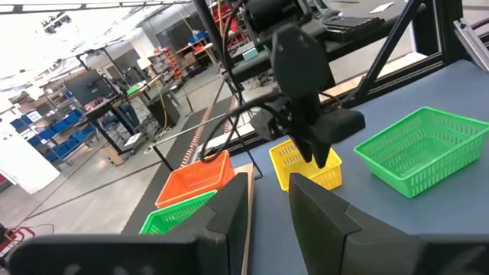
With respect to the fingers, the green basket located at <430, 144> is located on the right.
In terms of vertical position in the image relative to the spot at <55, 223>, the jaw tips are further up.
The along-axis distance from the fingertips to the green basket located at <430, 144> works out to 30.6 cm.
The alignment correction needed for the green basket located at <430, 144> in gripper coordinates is 31.1 cm right and 9.9 cm down.
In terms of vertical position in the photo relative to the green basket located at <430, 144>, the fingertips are further down.
